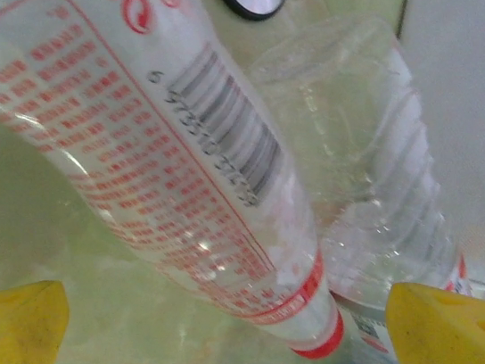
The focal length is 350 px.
[request] Is the bottle at column 92, row 53 within a radius of 0.14 m around the gripper fingertips? Answer yes or no.
[reply] Yes
